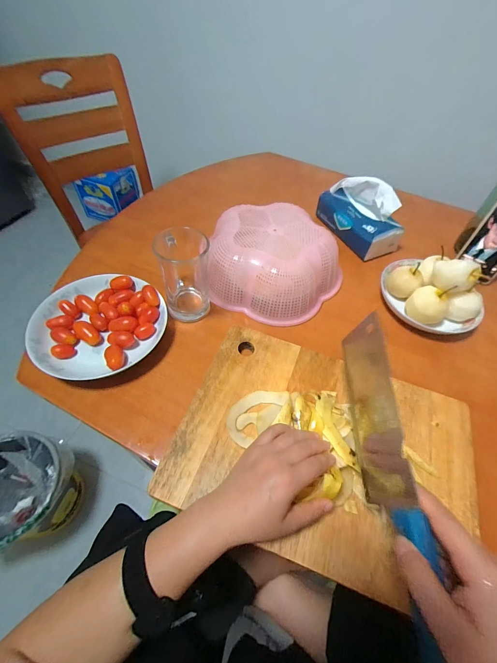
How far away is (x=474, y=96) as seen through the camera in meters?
1.061

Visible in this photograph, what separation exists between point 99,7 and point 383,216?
1313 mm

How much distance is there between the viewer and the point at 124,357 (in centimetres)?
41.0

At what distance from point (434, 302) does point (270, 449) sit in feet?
1.195

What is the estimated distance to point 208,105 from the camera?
4.075ft

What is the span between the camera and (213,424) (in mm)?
364

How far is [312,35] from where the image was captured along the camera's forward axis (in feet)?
3.780

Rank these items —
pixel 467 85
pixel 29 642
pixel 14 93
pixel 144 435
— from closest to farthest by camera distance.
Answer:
pixel 29 642
pixel 144 435
pixel 14 93
pixel 467 85

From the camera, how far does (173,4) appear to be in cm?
116.8

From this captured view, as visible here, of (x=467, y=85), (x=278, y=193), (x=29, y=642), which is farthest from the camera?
(x=467, y=85)

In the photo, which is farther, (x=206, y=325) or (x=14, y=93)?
(x=14, y=93)

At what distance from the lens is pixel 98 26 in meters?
1.047

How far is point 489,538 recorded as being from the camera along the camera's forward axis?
32.5cm

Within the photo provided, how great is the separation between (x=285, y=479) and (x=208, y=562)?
95mm

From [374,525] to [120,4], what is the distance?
1.724 meters

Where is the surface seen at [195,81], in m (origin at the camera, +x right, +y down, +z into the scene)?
(-0.231, -1.079, 1.255)

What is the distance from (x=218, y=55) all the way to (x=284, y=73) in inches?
11.56

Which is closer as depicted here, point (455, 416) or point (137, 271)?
point (455, 416)

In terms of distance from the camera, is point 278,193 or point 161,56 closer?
point 278,193

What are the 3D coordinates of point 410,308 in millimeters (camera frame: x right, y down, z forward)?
(270, -37, 484)

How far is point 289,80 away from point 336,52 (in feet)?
0.654

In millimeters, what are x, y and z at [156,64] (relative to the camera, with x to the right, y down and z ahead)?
(-380, -1103, 1199)

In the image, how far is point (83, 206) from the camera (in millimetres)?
1534
